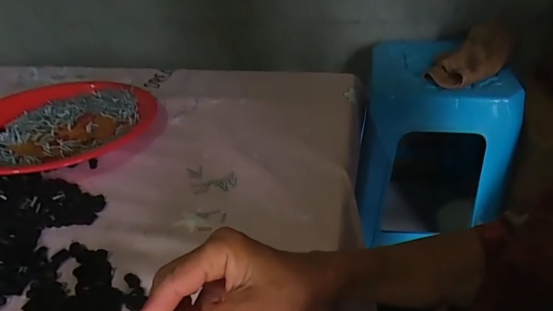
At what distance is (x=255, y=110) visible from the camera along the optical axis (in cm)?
60.9

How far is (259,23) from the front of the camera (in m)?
0.838

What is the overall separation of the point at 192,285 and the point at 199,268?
1.2 cm

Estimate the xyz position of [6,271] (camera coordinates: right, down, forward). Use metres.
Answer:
(-0.258, 0.114, 0.374)

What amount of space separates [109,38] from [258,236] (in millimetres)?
829

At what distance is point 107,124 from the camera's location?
1.917 ft

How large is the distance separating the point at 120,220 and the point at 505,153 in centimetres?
65.7

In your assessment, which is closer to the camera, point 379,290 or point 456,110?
point 379,290

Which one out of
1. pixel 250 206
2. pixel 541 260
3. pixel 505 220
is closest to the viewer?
pixel 541 260

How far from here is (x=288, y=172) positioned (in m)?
0.468

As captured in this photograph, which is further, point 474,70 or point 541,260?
point 474,70

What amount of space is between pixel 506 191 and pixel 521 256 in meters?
0.601

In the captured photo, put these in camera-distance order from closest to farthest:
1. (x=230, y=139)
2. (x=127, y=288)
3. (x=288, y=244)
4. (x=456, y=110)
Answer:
(x=127, y=288), (x=288, y=244), (x=230, y=139), (x=456, y=110)

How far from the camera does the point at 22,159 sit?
1.675 feet

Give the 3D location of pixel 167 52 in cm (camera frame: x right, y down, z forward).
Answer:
(-28.4, -27.4, 103.7)

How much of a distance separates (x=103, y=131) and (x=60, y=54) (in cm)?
65.3

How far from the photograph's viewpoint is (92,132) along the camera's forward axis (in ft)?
1.854

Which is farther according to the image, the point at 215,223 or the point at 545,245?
the point at 215,223

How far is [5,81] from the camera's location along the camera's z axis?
29.75 inches

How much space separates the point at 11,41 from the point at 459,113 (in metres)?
1.147

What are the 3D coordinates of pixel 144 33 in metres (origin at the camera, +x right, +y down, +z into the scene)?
(-0.320, -0.299, 0.970)

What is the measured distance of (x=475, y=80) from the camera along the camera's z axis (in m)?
0.626

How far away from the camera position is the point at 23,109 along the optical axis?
0.622 m
